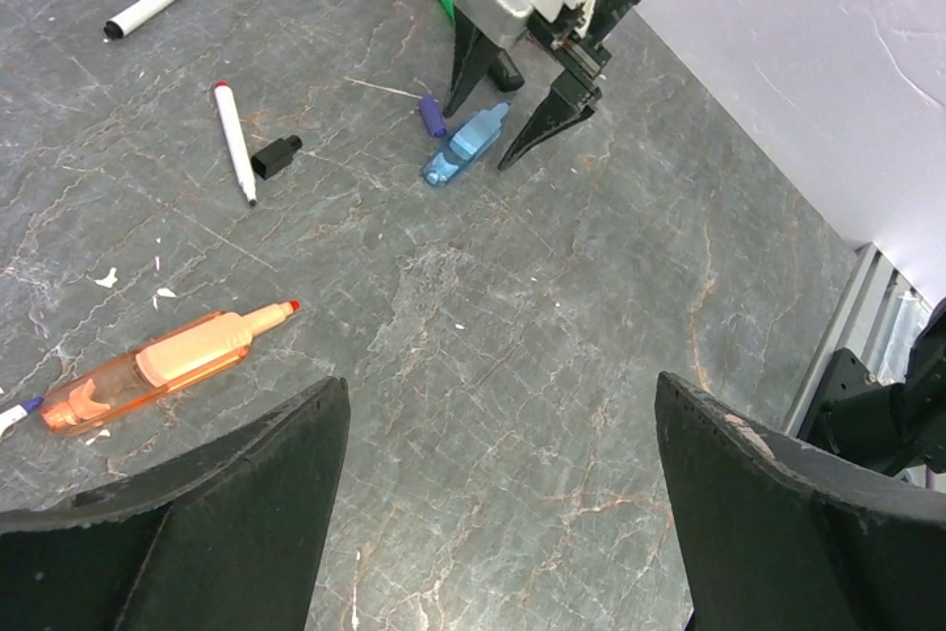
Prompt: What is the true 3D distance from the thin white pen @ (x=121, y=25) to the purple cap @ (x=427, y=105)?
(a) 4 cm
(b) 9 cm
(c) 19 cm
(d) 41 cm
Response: (c)

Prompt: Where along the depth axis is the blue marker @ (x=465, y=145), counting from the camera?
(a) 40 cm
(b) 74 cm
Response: (a)

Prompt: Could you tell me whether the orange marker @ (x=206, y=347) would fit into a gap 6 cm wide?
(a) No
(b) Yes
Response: (b)

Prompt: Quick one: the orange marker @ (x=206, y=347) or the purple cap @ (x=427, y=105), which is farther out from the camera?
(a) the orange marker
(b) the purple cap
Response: (b)

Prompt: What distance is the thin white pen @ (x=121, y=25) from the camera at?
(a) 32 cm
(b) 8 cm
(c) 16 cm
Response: (a)

